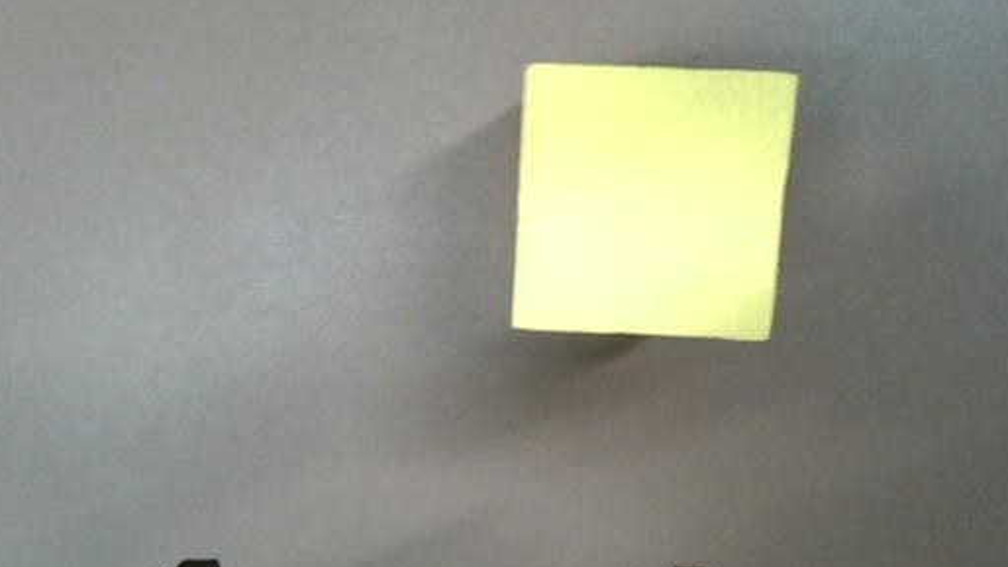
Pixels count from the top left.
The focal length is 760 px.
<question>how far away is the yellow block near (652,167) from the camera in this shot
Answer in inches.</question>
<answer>6.8 in</answer>
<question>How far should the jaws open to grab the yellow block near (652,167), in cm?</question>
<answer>5.9 cm</answer>
